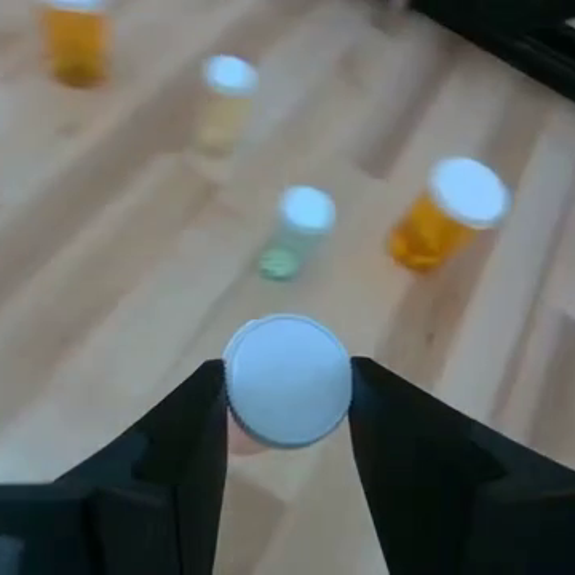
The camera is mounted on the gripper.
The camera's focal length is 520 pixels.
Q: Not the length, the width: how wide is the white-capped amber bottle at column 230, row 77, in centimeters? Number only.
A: 2.9
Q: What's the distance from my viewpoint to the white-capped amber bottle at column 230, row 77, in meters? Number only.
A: 0.300
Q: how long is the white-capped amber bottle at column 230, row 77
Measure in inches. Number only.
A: 2.5
